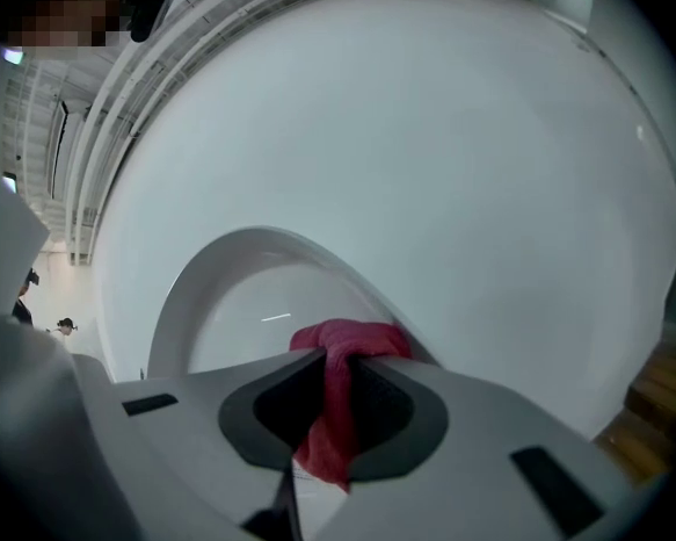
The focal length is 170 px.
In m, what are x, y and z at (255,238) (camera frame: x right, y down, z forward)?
(-0.081, -0.031, 0.160)

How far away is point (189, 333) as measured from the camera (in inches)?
7.36

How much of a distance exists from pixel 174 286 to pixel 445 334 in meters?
0.30

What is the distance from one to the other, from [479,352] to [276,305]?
0.19 m

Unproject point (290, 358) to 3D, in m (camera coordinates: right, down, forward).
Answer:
(-0.025, 0.047, 0.087)

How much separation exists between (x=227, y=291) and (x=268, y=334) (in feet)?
0.25

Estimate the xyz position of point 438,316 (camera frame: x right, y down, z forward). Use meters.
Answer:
(0.087, 0.040, 0.136)

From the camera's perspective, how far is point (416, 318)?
0.14m

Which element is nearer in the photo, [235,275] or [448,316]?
[448,316]

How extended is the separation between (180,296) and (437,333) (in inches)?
11.37

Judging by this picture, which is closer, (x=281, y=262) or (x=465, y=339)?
(x=465, y=339)

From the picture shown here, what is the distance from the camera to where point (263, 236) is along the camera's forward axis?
157 millimetres

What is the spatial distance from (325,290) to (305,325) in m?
0.04

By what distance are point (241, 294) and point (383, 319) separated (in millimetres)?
152

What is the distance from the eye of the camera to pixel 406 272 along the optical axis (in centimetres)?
15.5

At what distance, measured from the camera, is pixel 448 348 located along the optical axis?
0.12 m

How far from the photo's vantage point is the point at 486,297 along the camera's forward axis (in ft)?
0.42

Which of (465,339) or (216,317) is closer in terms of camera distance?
(465,339)

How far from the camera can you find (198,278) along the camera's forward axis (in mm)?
182

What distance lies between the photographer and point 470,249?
142mm

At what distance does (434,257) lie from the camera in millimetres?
150
